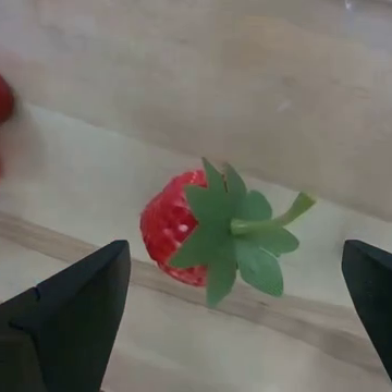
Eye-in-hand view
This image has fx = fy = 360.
Query: which direction should the robot hand go, and how much, to face the strawberry at (194, 233) straight on
Result: Left 1.5 centimeters and up 1.7 centimeters.
